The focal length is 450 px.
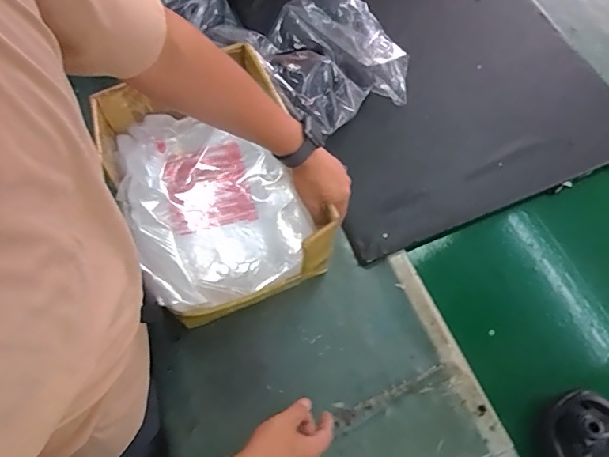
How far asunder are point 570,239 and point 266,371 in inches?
35.23

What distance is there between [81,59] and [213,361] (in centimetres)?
57.8

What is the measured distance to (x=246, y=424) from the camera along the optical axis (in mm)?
767

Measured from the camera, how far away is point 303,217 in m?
0.86

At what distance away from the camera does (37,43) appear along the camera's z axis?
0.29 meters

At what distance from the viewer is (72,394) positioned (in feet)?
1.13

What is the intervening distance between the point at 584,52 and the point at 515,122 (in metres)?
0.28

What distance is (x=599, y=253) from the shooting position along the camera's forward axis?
1120 mm

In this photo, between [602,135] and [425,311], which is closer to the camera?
[425,311]

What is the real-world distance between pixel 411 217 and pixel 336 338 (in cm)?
27.9

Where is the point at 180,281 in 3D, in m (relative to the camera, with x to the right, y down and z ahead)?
(-0.220, 0.095, 0.801)

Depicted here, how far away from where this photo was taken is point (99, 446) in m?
0.56

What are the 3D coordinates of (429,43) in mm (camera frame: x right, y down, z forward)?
(297, -440, 1072)

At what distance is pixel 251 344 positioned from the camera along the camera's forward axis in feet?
2.74

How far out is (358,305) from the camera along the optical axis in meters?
0.85

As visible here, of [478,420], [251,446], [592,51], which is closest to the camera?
[251,446]

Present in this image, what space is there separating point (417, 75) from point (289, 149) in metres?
0.57

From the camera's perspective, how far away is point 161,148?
92.0 centimetres

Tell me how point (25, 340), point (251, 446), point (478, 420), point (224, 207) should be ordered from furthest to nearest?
point (224, 207) → point (478, 420) → point (251, 446) → point (25, 340)

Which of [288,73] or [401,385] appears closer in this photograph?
[401,385]

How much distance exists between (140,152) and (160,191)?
0.09 metres

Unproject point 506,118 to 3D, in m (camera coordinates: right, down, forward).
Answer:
(0.448, -0.243, 0.999)

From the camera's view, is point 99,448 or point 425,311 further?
point 425,311
